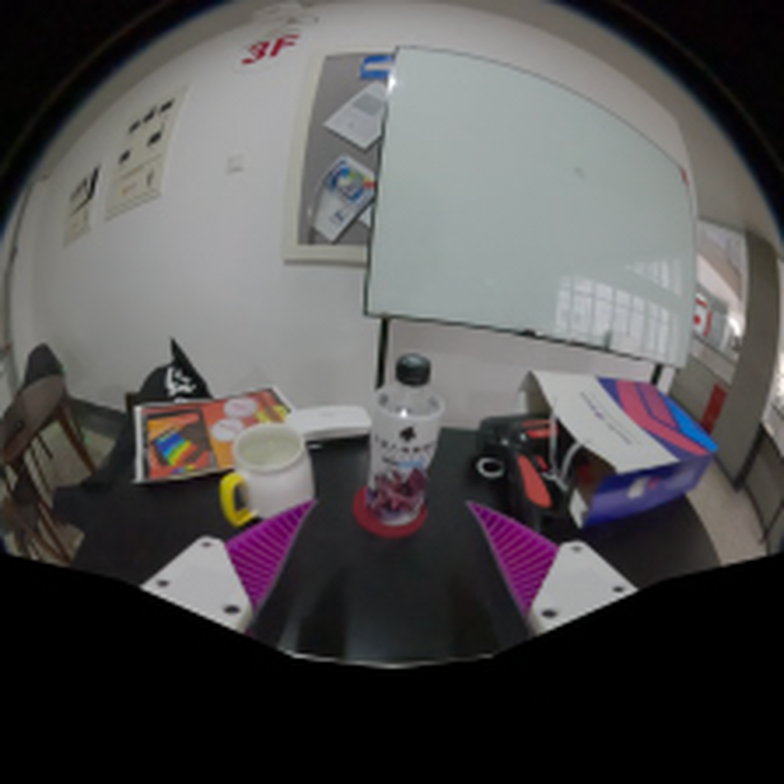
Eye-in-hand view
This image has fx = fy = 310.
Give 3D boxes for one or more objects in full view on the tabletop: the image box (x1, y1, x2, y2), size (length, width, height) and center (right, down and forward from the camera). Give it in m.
white mug: [220, 424, 315, 525]; [0.107, 0.085, 0.088]; [-0.140, 0.097, 0.321] m

